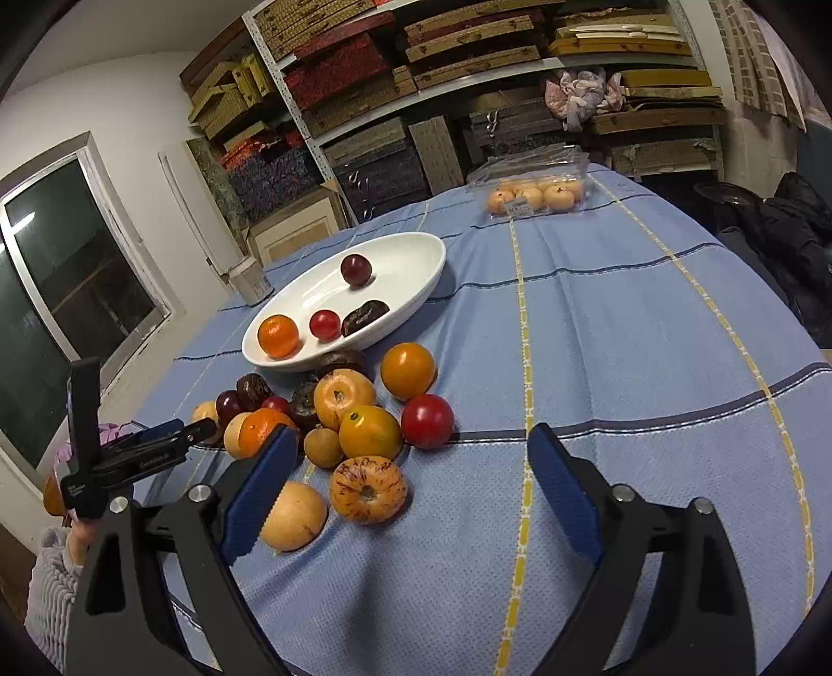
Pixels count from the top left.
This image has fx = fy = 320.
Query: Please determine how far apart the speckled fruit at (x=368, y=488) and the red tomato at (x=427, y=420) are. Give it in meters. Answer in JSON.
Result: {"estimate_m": 0.050}
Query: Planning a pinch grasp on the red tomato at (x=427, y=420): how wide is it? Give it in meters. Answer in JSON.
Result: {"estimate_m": 0.031}
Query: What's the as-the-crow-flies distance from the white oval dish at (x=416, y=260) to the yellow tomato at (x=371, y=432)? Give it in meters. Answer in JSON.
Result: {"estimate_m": 0.255}
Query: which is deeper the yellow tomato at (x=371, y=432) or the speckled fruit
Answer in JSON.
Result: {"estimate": "yellow tomato"}
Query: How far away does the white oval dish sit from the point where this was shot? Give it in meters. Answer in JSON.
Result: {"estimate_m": 0.378}
